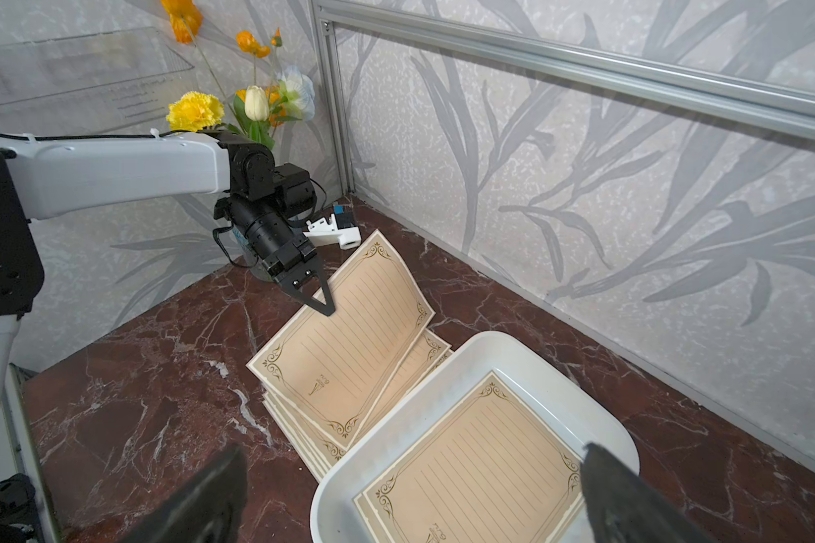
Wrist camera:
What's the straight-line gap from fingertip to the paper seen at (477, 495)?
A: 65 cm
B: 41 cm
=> B
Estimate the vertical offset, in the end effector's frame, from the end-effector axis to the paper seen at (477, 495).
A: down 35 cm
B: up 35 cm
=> A
